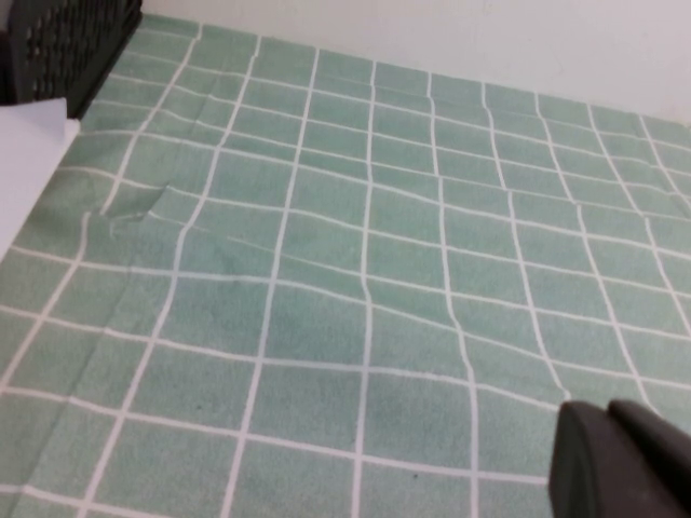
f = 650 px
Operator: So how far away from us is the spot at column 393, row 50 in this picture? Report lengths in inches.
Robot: 19.9 inches
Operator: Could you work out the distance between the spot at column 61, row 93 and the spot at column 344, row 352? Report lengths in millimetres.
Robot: 196 millimetres
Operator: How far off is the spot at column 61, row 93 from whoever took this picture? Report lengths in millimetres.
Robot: 330 millimetres
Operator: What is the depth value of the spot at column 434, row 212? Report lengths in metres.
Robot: 0.371 metres
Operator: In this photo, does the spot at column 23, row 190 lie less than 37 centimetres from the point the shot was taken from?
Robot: yes
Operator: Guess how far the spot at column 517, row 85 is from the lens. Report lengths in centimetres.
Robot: 52.2 centimetres
